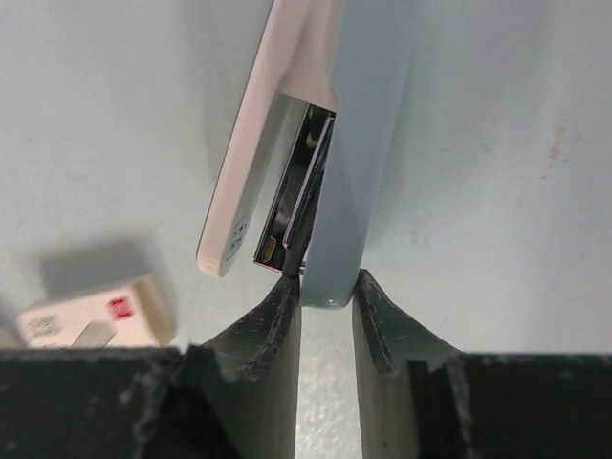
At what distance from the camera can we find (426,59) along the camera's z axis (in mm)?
133

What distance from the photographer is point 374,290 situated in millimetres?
118

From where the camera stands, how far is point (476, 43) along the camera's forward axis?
0.424 feet

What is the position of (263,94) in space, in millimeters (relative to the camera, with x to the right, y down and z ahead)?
(-12, -39, 119)

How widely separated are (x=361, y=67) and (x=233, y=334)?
81 mm

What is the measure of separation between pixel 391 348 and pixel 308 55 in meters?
0.084

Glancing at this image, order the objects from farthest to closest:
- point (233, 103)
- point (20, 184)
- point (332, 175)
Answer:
point (20, 184) → point (233, 103) → point (332, 175)

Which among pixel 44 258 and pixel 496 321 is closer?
pixel 496 321

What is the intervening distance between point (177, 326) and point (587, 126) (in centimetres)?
17.6

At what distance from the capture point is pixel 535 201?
0.467 feet

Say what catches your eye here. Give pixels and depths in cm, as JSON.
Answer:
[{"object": "stapler", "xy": [345, 210], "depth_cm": 12.2}]

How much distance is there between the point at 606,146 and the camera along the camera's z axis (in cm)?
13.3

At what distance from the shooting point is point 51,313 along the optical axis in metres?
0.169

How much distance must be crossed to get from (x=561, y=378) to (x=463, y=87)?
0.123 metres

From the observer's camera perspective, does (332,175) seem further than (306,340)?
No

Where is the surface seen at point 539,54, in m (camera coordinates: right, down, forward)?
(0.075, -0.056, 0.128)

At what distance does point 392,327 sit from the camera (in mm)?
90

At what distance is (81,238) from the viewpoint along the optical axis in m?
0.174
